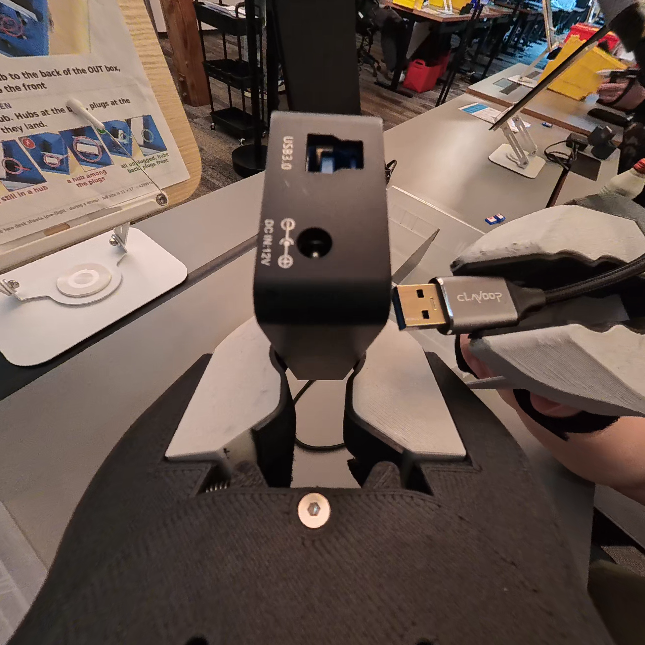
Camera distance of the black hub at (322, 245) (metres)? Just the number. 0.051
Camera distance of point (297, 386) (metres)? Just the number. 0.343
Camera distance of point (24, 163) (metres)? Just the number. 0.223
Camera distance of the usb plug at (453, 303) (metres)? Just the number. 0.072
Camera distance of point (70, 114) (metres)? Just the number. 0.235
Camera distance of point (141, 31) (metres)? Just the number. 0.253
